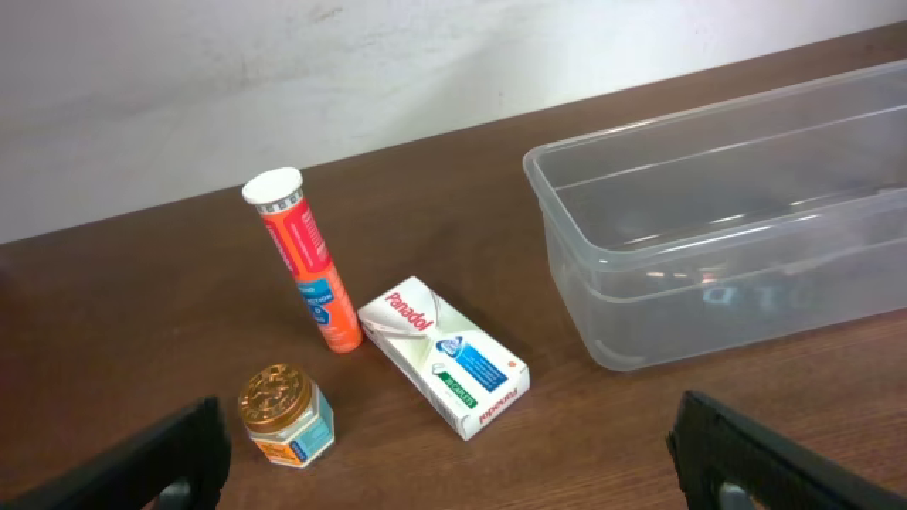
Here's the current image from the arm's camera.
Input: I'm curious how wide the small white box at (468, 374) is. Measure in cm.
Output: 5 centimeters
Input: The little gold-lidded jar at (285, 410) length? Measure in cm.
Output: 6 centimeters
